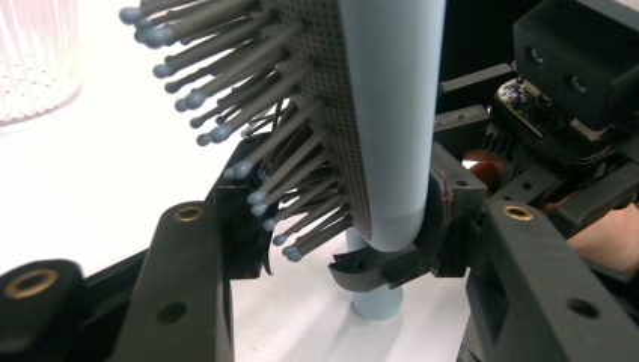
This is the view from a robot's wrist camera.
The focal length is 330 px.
> I'd like the distance from the camera to the point at x=392, y=297. I need it in mm. Tell me briefly.
Approximately 206 millimetres.
> Identify the one closer to the camera: the point at x=258, y=323 or the point at x=83, y=74. Answer in a sentence.
The point at x=258, y=323 is the nearer one.
> The point at x=318, y=273 is how far from the camera (mm)? Tell me briefly.
Depth: 216 millimetres.
> closest to cam between the point at x=80, y=255 and the point at x=284, y=64? Answer in a sentence.
I'd say the point at x=284, y=64.
> Estimate the distance between the camera and the point at x=359, y=121. I need it in mm. Tell me briefly.
Approximately 68 millimetres.
